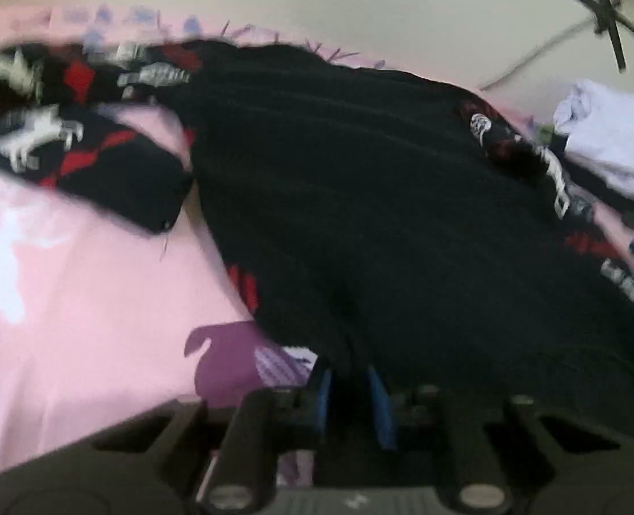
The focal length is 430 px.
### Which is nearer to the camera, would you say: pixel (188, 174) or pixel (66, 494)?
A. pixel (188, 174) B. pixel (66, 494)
B.

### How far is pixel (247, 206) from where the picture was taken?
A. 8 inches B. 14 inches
A.

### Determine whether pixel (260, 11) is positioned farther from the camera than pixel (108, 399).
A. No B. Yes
B.

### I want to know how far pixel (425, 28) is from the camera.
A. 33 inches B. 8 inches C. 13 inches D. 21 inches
D.

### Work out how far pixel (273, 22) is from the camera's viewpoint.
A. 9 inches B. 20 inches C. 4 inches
B.

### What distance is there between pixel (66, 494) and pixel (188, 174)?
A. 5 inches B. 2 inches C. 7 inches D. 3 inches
C.

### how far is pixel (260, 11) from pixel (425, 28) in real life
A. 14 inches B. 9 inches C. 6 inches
B.

